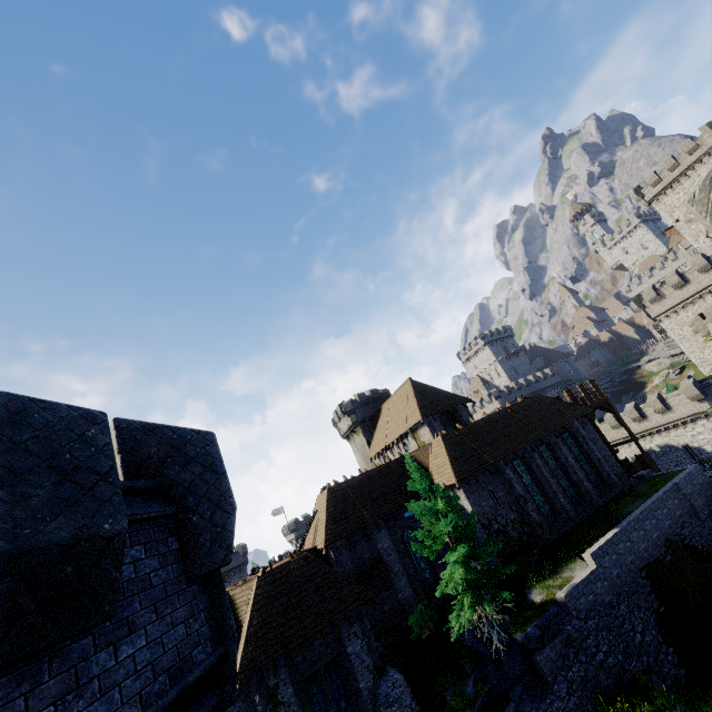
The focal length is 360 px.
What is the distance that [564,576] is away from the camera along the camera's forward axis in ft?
64.0

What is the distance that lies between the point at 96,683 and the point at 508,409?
3137 cm

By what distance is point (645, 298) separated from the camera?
48062 millimetres

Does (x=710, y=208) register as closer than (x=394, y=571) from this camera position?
Yes

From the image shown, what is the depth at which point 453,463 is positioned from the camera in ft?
81.1

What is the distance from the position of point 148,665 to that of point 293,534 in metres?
72.4

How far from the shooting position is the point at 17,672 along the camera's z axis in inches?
95.4

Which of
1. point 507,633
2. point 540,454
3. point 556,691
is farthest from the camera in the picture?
point 540,454

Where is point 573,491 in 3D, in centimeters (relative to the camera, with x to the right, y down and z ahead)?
(1623, 1009, 2656)

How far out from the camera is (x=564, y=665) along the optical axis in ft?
52.5

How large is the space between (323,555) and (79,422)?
22.9 m

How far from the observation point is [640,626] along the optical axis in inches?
698

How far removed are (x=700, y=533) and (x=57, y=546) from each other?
31.9 metres

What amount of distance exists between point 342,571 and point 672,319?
172 ft

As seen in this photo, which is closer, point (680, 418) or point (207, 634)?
point (207, 634)

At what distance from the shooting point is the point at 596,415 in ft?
258

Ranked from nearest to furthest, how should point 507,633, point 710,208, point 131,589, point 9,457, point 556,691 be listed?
point 9,457, point 131,589, point 710,208, point 556,691, point 507,633

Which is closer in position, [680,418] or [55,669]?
[55,669]

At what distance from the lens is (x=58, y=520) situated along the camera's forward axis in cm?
264

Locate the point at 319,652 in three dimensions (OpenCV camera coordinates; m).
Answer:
(-1.75, 14.37, 17.25)

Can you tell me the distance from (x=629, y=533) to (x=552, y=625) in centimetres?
784

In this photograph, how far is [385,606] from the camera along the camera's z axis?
2169cm

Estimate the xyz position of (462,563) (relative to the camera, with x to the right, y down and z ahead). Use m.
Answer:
(4.95, 9.67, 16.59)
